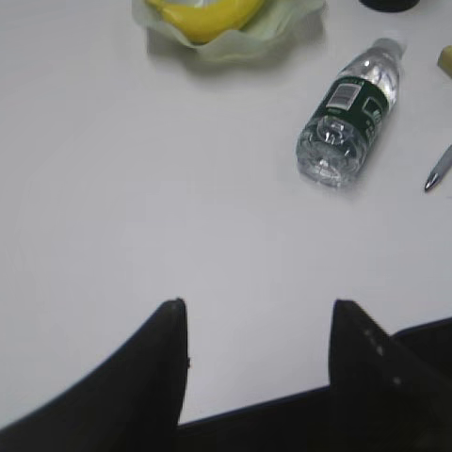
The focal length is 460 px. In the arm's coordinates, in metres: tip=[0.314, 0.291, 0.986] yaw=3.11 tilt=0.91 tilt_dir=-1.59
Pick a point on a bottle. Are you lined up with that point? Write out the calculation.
Bottle: pixel (348, 118)
Where the gripper would land, going straight down: (254, 434)
Gap right in the picture ≈ 0.077 m
Gap up in the picture ≈ 0.229 m
Picture right, in the arm's axes = (cos(yaw), sin(yaw)) = (cos(3.11), sin(3.11)) = (-1.000, 0.032)
Picture up, in the arm's axes = (-sin(yaw), cos(yaw)) = (-0.032, -1.000)
Move = gap right × picture right + gap up × picture up = 0.077 × (-1.000, 0.032) + 0.229 × (-0.032, -1.000) = (-0.084, -0.227) m
Target = tip + move = (0.314, 0.291) + (-0.084, -0.227) = (0.230, 0.064) m
Distance to move = √((-0.084)² + (-0.227)²) = 0.242 m
Lined up (within 0.02 m)? 0.242 ≥ 0.02, so no
